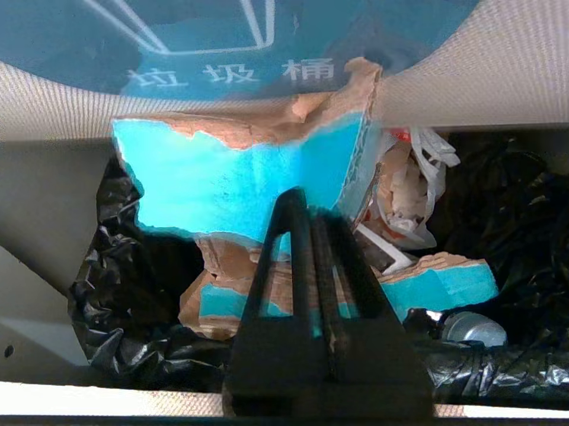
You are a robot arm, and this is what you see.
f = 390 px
[request] How distant is the black plastic liner bag @ (531, 236) from the spot at (563, 300)?
a. 7 cm
b. 4 cm
[reply] b.
[request] Which one's further back, the spot at (459, 258) or the spot at (563, 300)?
a. the spot at (459, 258)
b. the spot at (563, 300)
[reply] a.
[request] does the spot at (506, 236) sit closer to the lens than the spot at (491, 377) does
a. Yes
b. No
[reply] b.
